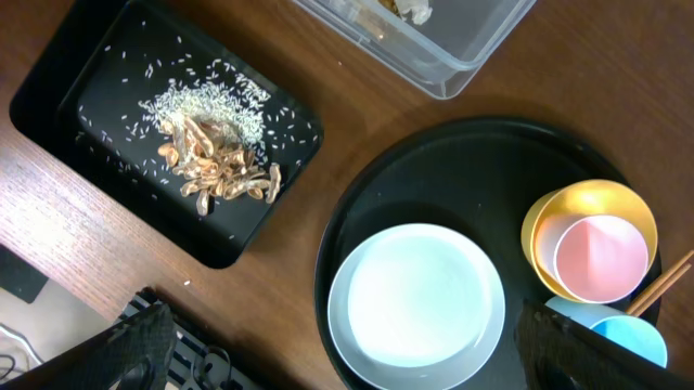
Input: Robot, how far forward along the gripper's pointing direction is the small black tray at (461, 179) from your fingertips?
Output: 28.1 cm
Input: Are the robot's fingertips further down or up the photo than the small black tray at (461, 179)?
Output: down
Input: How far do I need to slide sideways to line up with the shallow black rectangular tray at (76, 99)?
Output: 29.7 cm to the left
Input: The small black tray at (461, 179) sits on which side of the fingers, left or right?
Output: right
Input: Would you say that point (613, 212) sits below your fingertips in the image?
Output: no
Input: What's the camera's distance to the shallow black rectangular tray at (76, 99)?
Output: 38.0 cm
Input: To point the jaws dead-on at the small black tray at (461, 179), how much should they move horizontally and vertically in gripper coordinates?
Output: 12.2 cm to the right, then 8.0 cm down
